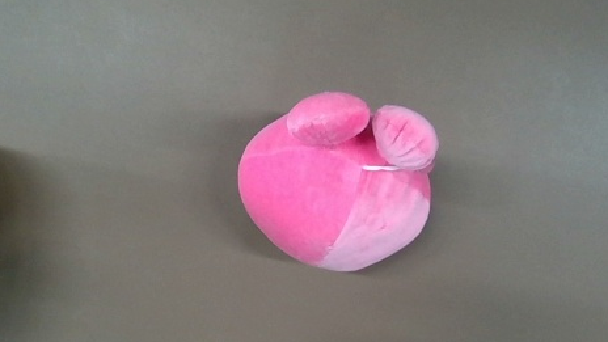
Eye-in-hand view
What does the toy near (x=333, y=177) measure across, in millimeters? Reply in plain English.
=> From the image, the width of the toy near (x=333, y=177) is estimated at 180 millimeters.
